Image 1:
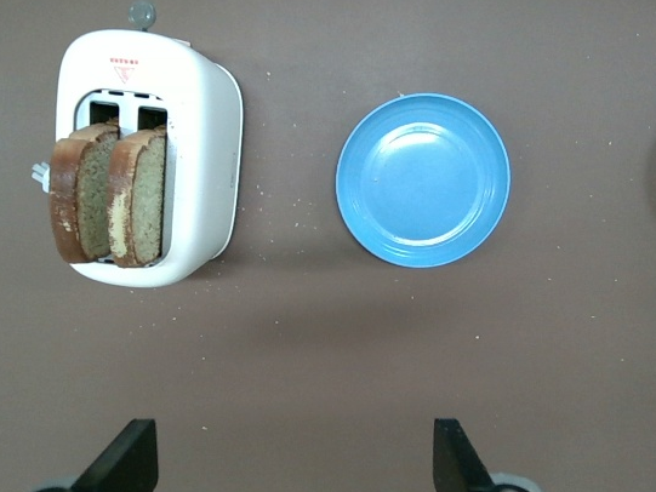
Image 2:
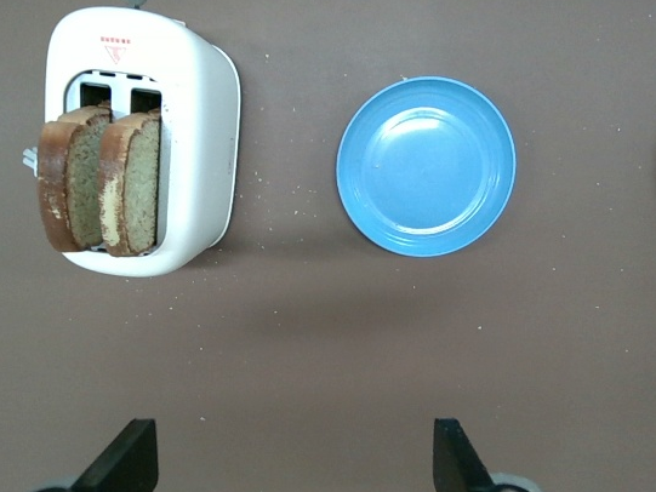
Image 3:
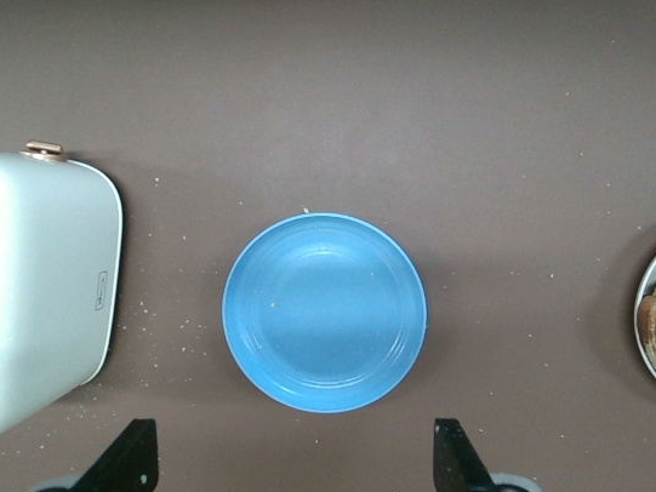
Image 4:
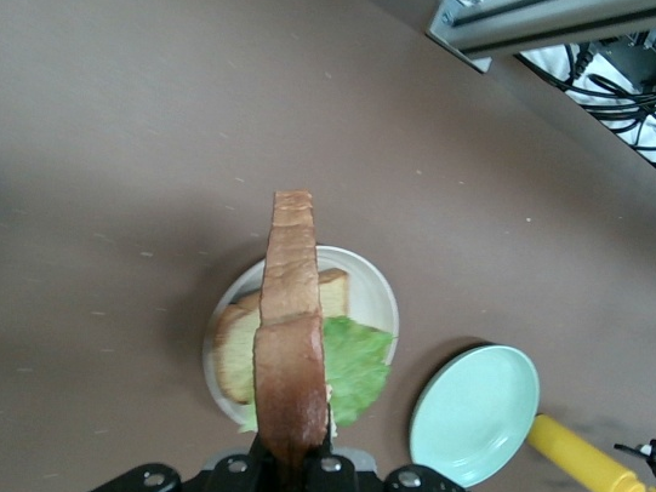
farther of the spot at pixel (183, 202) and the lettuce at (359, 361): The lettuce at (359, 361)
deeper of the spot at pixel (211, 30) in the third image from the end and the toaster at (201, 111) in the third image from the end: The spot at pixel (211, 30) in the third image from the end
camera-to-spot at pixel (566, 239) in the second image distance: 56.2 cm
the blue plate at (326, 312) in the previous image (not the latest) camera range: 47.2 cm
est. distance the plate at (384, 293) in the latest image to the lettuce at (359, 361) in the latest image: 7.3 cm
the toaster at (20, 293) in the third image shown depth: 33.6 cm
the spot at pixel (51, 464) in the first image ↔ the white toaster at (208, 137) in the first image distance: 53.5 cm
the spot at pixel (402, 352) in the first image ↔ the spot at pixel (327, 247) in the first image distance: 16.9 cm
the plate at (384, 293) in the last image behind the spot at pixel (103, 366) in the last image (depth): 8.3 cm
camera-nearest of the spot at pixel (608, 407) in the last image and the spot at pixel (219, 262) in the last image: The spot at pixel (219, 262) in the last image
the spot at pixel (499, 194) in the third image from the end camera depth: 53.1 cm
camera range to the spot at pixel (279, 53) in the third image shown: 45.8 cm
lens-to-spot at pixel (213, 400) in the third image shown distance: 49.5 cm
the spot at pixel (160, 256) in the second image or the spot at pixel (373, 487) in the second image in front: The spot at pixel (160, 256) in the second image
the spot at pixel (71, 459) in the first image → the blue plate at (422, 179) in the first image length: 60.0 cm
